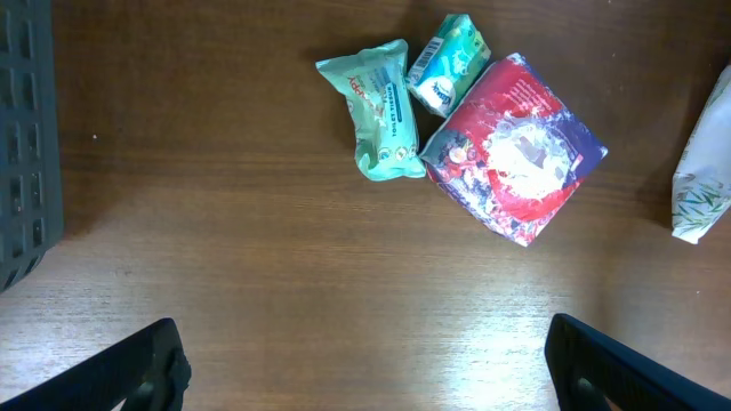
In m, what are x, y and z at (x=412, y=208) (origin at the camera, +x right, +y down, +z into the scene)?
(0.047, 0.002, 0.379)

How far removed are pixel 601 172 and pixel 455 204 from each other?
0.550ft

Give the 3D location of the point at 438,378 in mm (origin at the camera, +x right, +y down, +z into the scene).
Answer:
(81, 194, 417)

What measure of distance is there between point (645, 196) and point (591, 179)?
7.3 cm

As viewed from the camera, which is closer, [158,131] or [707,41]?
[158,131]

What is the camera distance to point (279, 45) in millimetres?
336

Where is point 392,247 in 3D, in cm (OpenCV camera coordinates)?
(2.7, 4.2, 38.3)

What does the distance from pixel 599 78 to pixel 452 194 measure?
20.9 cm

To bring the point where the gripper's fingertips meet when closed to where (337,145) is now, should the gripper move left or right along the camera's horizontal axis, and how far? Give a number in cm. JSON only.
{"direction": "left", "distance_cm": 2.7}

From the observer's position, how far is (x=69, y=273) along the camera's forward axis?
346 mm

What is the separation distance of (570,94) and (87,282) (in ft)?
1.683

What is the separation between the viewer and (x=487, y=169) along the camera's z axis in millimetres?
319

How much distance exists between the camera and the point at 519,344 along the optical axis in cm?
42.3

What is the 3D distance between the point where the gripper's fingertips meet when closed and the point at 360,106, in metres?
0.250

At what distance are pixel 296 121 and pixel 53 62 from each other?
209 mm

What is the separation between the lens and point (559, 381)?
9.0cm

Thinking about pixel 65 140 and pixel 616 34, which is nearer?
pixel 65 140

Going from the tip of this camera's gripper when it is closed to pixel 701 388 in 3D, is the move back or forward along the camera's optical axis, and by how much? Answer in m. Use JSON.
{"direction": "back", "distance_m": 0.035}

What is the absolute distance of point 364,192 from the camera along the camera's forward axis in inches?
14.54

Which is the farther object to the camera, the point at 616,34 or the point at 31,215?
the point at 616,34

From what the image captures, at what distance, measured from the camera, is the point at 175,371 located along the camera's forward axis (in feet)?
0.305

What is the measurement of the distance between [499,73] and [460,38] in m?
0.045

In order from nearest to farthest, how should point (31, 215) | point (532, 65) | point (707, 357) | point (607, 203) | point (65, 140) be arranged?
point (31, 215), point (65, 140), point (532, 65), point (607, 203), point (707, 357)

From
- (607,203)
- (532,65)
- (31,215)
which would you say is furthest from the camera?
(607,203)

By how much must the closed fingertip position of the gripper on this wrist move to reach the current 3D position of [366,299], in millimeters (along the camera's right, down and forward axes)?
(1, 64, 294)

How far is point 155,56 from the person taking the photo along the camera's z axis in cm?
32.4

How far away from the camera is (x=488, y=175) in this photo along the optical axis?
1.050ft
